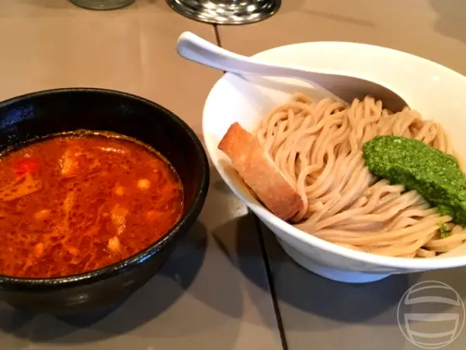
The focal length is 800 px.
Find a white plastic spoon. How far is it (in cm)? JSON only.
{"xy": [269, 69], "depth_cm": 56.0}
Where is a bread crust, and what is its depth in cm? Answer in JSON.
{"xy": [260, 172], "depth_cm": 47.0}
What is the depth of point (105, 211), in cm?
49.8
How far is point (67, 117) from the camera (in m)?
0.54
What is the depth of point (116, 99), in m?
0.53
